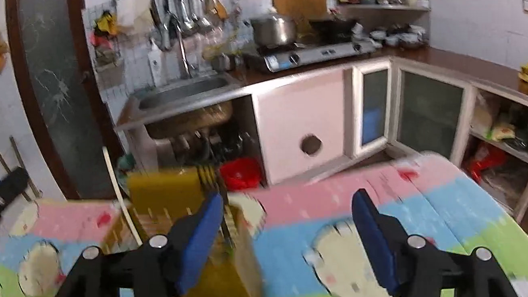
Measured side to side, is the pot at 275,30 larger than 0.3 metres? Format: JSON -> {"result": false}
